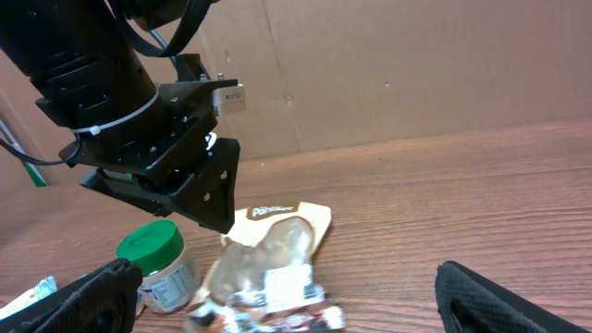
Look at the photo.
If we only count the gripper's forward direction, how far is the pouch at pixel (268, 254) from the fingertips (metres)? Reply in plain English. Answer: The approach-axis offset between the TCP and the pouch at pixel (268, 254) is 0.182 metres.
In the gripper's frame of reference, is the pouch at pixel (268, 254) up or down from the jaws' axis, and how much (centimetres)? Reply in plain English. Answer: The gripper's vertical error to the pouch at pixel (268, 254), expressed in its own frame, is 15.0 centimetres down.
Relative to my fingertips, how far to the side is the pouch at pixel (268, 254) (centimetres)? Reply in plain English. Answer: The left-right offset of the pouch at pixel (268, 254) with respect to the end effector is 2.8 centimetres to the left.
